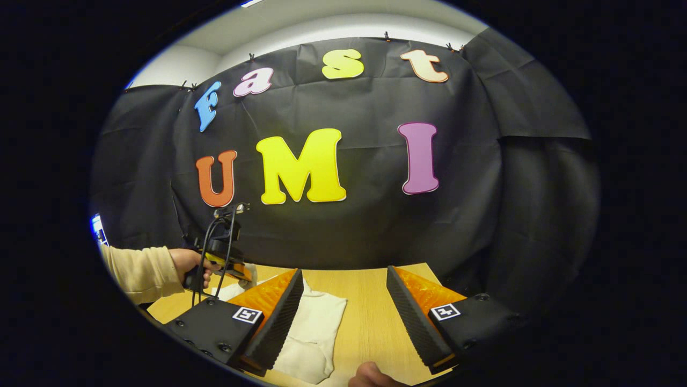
Input: Estimate the camera's range to pixel (352, 289). [millimetres] Spell it out.
Output: five hundred seventy-three millimetres
Input: how far apart pixel (344, 129) and pixel (318, 298)
[millimetres] Spell it out.
Output: seven hundred twenty-three millimetres
Input: For this image, determine the depth of pixel (318, 298). [millimetres] Spell it out.
Output: five hundred seven millimetres
Input: I wonder if pixel (344, 129) is further away from the camera than pixel (363, 299).
Output: yes
Input: Camera distance of pixel (436, 271)? [millimetres] Spell it out.
Output: seven hundred twenty-five millimetres
Input: Camera-to-pixel (457, 173) range? [millimetres] Spell it out.
Output: six hundred fourteen millimetres
